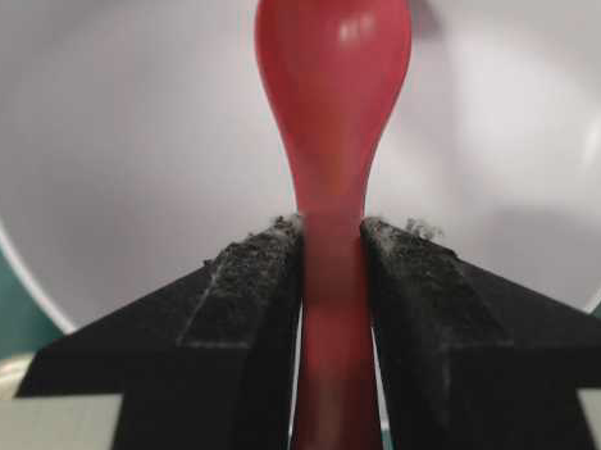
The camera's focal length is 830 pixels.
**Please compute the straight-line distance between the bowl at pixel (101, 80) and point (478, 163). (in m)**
Roughly 0.104 m.

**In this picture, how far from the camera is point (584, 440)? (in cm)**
Roughly 7.3 cm.

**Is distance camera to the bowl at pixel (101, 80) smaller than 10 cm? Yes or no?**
No.

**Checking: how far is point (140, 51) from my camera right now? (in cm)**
Roughly 23.0 cm.

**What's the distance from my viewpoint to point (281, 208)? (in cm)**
Roughly 24.0 cm.

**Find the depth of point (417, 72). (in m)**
Roughly 0.232 m.

